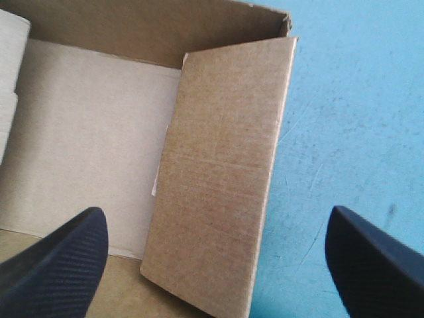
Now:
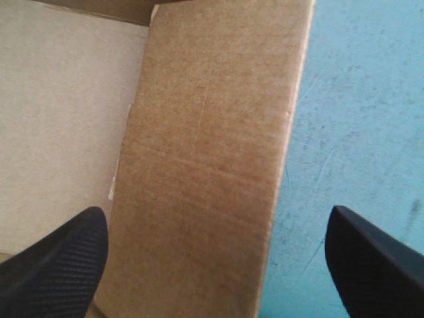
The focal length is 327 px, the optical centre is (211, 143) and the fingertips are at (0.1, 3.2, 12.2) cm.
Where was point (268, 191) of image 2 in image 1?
[264, 173]
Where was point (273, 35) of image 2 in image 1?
[268, 71]
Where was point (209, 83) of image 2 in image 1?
[224, 105]
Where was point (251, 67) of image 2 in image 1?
[253, 93]
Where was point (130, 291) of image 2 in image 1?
[169, 257]
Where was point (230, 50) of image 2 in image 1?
[239, 82]
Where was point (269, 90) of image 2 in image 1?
[265, 107]
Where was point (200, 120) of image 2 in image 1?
[218, 131]
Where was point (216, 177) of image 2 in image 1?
[230, 169]
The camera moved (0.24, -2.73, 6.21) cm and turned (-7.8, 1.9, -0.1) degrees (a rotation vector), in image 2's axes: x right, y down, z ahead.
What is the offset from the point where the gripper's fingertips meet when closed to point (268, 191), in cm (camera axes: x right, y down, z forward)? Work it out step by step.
Same point in image 1: (264, 173)
Lens distortion: small
Without the rotation = (264, 173) rotated by (7.8, -1.9, 0.1) degrees = (253, 128)
Shift in y = 128 − 191 = -63 px
Pixels from centre = 128 − 143 = -15 px
Depth = (focal length × move down − pixels from centre × move ahead) / shift = (327 × (-2.73) − (-15) × 6.21) / (-63) = (-892.71 − (-93.15)) / (-63) = -799.56 / (-63) = 12.7 cm
Right of the camera = (x − centre x) × depth / focal length = (268 − 211) × 12.7 / 327 = 2.2 cm
Down from the camera = (y − centre y) × depth / focal length = (191 − 143) × 12.7 / 327 = 1.9 cm
Offset = (right, down, depth) − fingertips = (2.2, 1.9, 12.7) − (0.1, 3.2, 12.2) = (2.1, -1.3, 0.5) cm
Between the fingers? maybe
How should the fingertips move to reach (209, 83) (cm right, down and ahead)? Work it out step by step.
Same point in image 1: (224, 105)
Lens distortion: small
Without the rotation = (224, 105) rotated by (7.8, -1.9, 0.1) degrees = (213, 59)
Shift in y = 59 − 83 = -24 px
Pixels from centre = 59 − 143 = -84 px
Depth = (focal length × move down − pixels from centre × move ahead) / shift = (327 × (-2.73) − (-84) × 6.21) / (-24) = (-892.71 − (-521.64)) / (-24) = -371.07 / (-24) = 15.5 cm
Right of the camera = (x − centre x) × depth / focal length = (209 − 211) × 15.5 / 327 = -0.1 cm
Down from the camera = (y − centre y) × depth / focal length = (83 − 143) × 15.5 / 327 = -2.8 cm
Offset = (right, down, depth) − fingertips = (-0.1, -2.8, 15.5) − (0.1, 3.2, 12.2) = (-0.2, -6.0, 3.3) cm
Between the fingers? no
